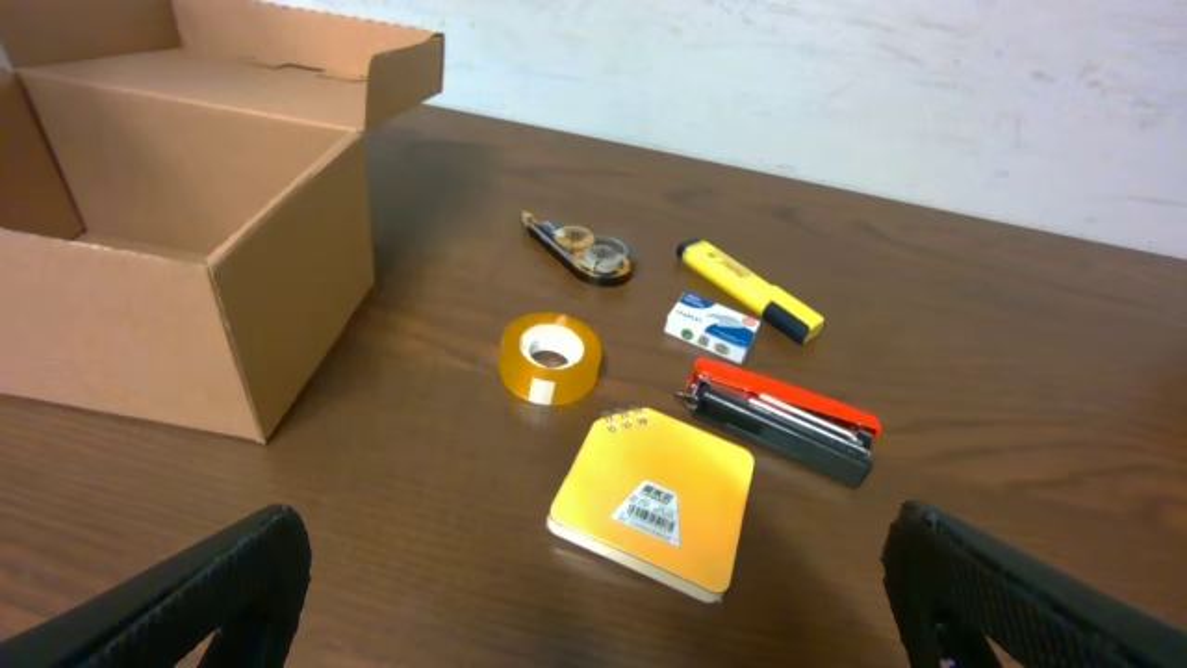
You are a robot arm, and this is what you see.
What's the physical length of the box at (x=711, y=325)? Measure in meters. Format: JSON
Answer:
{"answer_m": 0.051}
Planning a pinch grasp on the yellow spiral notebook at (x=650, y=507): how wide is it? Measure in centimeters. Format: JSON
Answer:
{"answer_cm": 7.8}
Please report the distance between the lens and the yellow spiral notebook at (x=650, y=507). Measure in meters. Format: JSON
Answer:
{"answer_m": 0.265}
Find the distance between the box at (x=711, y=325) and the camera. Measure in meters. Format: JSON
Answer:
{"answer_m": 0.367}
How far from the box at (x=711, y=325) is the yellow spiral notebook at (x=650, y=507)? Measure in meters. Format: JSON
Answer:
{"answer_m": 0.138}
